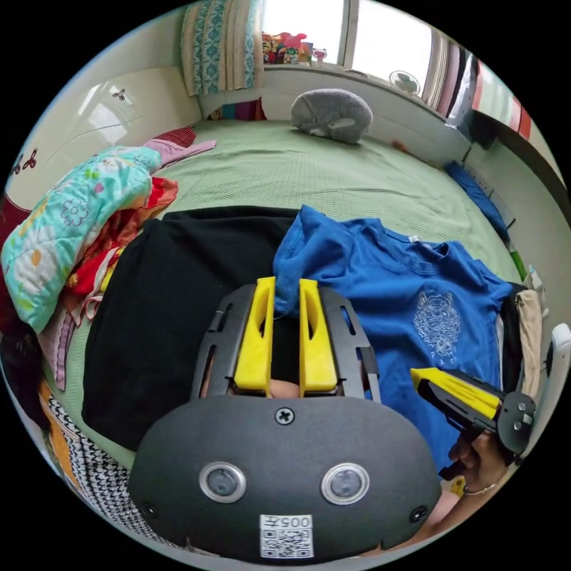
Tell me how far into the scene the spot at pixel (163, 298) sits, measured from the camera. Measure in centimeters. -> 18.9
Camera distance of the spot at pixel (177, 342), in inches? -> 6.7
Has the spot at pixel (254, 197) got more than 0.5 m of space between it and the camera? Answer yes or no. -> no
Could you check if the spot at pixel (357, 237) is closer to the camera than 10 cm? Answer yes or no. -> no
